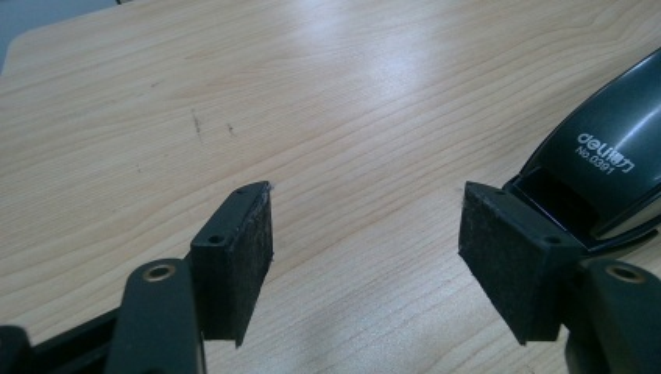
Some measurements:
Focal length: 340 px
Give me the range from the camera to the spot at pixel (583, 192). about 0.132 m
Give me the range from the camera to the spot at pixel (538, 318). about 0.070 m
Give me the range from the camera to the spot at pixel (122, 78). about 0.292 m
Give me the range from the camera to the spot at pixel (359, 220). about 0.176 m
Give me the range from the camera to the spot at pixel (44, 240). about 0.190 m
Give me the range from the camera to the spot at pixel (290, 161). about 0.209 m
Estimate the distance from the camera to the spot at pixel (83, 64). about 0.315 m
